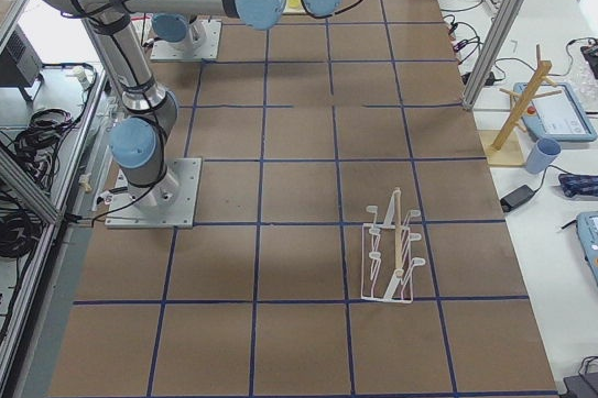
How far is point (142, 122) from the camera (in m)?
1.045
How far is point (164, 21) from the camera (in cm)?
131.7
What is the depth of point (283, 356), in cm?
99.4
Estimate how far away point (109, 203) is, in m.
1.208
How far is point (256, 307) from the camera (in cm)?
105.4
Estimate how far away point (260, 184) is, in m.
1.256
